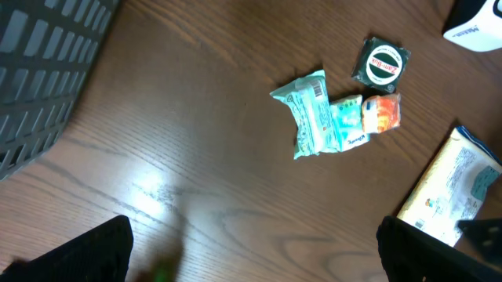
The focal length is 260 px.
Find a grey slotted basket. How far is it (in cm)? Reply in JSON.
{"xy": [52, 30], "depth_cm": 20.0}
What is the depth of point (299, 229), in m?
0.426
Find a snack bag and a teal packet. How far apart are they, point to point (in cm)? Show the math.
Snack bag: pixel (380, 106), depth: about 35.6 cm
Teal packet: pixel (302, 94), depth: about 34.5 cm
Offset across the image: about 11.4 cm
Depth offset = 35.6 - 34.5 = 1.1 cm
Straight-line distance = sqrt(offset across the image^2 + depth offset^2) = sqrt(11.4^2 + 1.1^2) = 11.5 cm
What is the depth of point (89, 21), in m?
0.256
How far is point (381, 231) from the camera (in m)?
0.095
